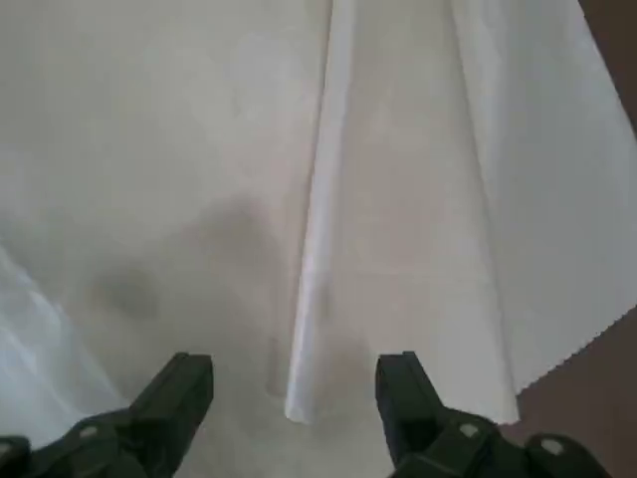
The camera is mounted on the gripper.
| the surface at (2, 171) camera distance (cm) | 17.7 |
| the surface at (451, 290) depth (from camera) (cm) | 22.5 |
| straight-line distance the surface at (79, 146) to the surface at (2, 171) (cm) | 3.5 |
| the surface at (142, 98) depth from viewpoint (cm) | 18.7 |
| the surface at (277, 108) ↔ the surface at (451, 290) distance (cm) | 14.2 |
